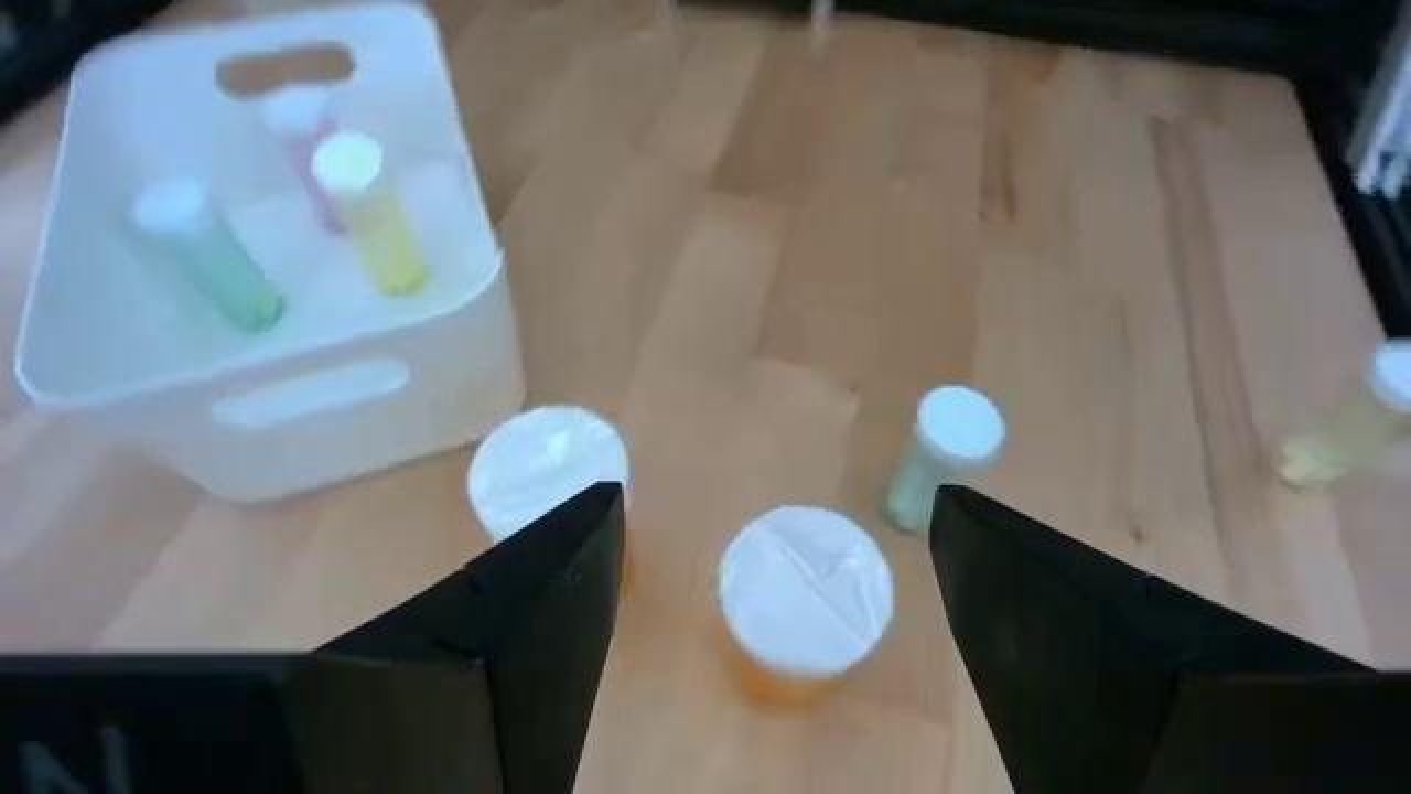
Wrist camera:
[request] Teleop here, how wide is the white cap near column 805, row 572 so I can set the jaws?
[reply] 45mm.
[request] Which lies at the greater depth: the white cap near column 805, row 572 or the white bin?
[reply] The white bin.
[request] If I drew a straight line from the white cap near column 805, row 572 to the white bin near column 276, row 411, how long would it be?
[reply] 171mm.
